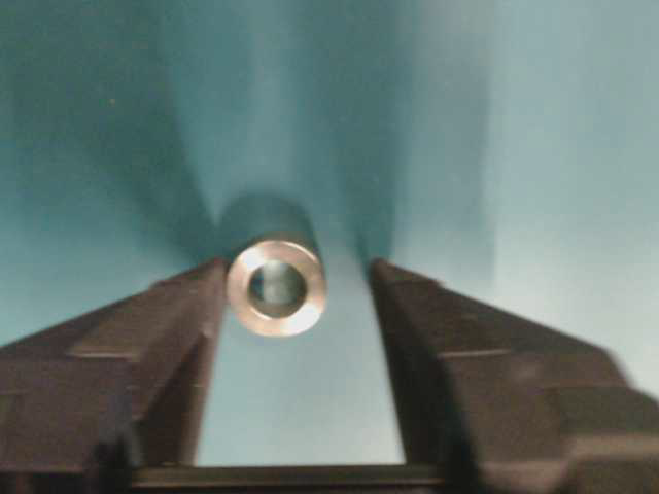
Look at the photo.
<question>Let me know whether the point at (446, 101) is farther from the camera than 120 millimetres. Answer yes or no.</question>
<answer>Yes.</answer>
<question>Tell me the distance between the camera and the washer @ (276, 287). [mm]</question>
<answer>Estimated at 174 millimetres.</answer>
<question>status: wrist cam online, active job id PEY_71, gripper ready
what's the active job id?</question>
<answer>The active job id is PEY_71.</answer>
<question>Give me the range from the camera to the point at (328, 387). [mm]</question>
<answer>Close to 191 millimetres.</answer>
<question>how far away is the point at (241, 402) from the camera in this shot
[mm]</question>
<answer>Somewhere near 192 millimetres.</answer>
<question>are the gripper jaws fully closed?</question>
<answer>no, there's a gap between them</answer>
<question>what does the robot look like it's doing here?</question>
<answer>It looks like the gripper is lining up to pick up a small metal ring.</answer>
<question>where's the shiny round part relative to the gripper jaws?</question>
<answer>between them, next to the left jaw</answer>
